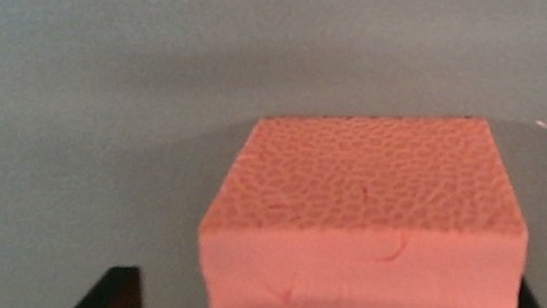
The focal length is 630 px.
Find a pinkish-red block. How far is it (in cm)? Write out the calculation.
Position in the image: (363, 240)
Endpoints: (207, 286), (517, 286)
Span in pixels = 517 - 207 = 310 px
True span: about 5.3 cm
Distance = focal length * true span / span in pixels = 630 * 5.3 / 310 = 10.8 cm
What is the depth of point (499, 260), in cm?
10.4
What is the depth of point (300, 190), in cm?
12.0
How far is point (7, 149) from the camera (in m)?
0.172
